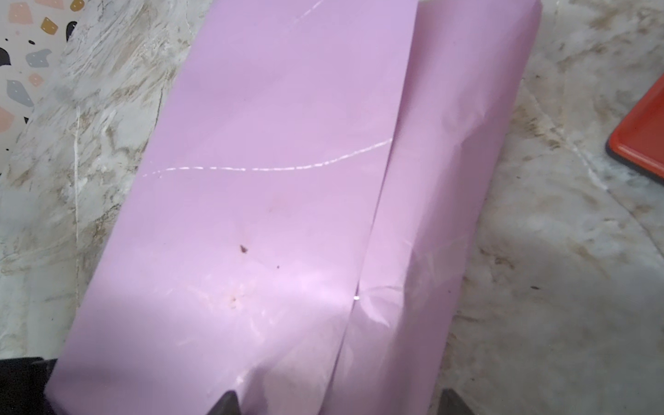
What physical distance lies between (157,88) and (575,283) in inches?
15.39

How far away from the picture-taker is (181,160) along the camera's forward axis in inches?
5.10

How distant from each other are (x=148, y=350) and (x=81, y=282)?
0.25 meters

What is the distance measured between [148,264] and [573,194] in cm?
18.3

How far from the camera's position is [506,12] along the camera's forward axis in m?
0.10

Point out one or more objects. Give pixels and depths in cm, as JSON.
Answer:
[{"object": "paper", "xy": [277, 148], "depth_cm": 11.2}]

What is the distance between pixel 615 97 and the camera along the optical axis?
0.468 feet

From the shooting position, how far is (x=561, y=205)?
138 mm

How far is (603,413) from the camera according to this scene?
108 mm

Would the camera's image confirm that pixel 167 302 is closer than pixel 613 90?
Yes

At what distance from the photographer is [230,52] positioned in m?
0.14

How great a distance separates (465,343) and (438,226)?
76 millimetres

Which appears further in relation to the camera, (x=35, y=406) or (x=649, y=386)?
(x=35, y=406)

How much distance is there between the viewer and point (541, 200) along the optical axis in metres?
0.14

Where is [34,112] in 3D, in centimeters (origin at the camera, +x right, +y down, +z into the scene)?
(-45.7, -13.5, 49.9)

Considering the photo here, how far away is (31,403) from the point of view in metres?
0.14

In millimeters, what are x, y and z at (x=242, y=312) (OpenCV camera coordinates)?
(-29, 32, 98)

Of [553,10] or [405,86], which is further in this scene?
[553,10]
